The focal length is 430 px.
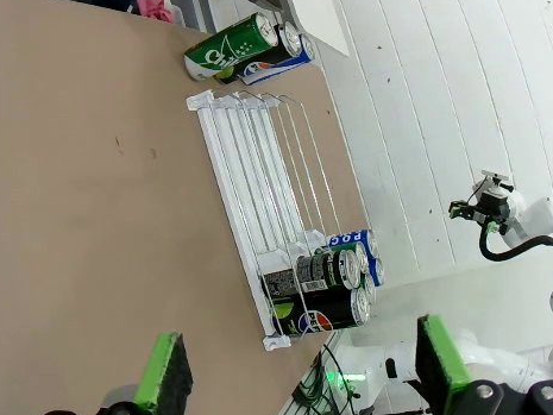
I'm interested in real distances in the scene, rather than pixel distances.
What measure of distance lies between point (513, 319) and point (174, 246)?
1.678 m

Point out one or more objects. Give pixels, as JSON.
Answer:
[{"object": "white wire rack", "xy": [246, 153]}]

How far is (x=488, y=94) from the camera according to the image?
145.8cm

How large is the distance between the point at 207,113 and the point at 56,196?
0.947ft

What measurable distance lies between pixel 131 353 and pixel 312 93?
32.02 inches

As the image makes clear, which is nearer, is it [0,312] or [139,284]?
[0,312]

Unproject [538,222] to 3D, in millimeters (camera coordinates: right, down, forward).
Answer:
(611, 39, 881)

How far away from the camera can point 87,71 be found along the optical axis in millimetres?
415

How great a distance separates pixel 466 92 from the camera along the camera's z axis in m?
1.491

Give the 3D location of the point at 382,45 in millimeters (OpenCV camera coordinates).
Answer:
(410, -641, 1585)

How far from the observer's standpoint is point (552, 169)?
1412 mm

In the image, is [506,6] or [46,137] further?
[506,6]

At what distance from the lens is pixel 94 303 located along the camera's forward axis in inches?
14.54

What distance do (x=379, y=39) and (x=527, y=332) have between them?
1.405 meters

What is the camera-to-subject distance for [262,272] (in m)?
0.615

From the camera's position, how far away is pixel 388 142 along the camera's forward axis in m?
1.670

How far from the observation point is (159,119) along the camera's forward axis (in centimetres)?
51.2

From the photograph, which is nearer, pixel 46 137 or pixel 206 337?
pixel 46 137
